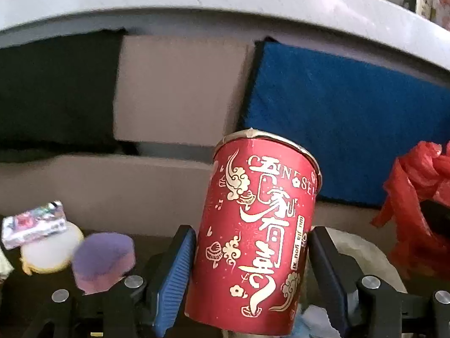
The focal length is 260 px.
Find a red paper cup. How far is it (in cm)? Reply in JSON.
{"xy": [265, 183], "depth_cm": 10.4}
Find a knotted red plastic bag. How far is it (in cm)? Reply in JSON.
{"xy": [423, 173], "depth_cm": 14.9}
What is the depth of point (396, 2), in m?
0.568
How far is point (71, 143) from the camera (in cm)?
27.6
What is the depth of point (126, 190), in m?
0.328
